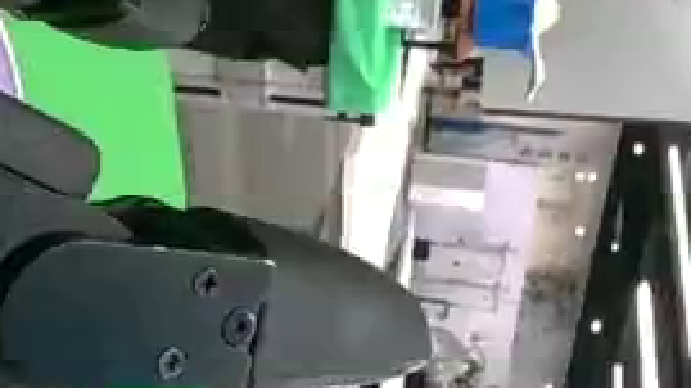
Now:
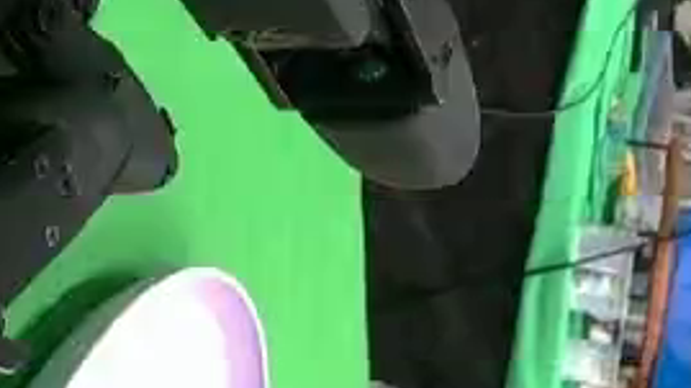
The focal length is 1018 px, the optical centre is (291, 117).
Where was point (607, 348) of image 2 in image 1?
out of view
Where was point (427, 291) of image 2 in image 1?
out of view
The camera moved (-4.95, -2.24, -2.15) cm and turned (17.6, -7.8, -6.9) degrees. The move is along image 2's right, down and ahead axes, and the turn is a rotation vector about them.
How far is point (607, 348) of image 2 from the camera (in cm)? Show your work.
In image 1: out of view, so can't triangulate
Depth by eye ≈ 116.5 cm
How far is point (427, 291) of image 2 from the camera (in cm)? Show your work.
In image 1: out of view, so can't triangulate
Depth by eye ≈ 112.9 cm
